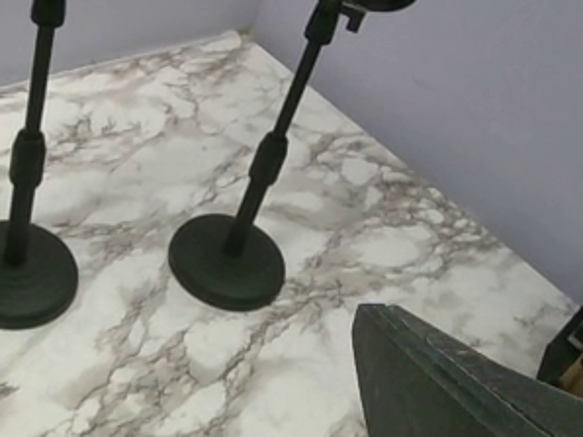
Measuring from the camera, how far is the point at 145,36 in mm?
924

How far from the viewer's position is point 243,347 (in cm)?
64.7

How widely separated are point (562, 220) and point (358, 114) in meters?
0.28

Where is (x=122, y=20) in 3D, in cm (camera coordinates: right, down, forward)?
(-19.8, -23.1, 87.7)

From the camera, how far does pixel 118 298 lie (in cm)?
63.7

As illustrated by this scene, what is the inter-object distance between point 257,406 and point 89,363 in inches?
5.42

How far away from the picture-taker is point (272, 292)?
0.69 metres

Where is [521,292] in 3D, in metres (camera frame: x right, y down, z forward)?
(0.233, 0.077, 0.834)

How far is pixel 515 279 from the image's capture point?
2.781 feet

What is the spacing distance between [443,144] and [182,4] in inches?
14.01

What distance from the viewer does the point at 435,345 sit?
12.1cm

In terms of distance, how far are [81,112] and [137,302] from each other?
0.26 m

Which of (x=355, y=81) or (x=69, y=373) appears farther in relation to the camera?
(x=355, y=81)

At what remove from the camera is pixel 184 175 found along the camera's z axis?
78.6 centimetres

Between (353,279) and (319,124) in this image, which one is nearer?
(353,279)

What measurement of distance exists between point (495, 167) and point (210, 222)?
36.7 centimetres

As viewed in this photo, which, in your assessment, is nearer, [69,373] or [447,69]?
[69,373]

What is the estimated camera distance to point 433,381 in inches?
4.40

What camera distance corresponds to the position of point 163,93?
2.891 feet

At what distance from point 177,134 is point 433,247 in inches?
11.75

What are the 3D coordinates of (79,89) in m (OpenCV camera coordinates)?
(-0.237, -0.145, 0.833)

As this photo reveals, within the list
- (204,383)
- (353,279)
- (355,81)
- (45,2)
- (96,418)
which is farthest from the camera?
(355,81)

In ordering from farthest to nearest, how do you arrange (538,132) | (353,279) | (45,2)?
1. (538,132)
2. (353,279)
3. (45,2)
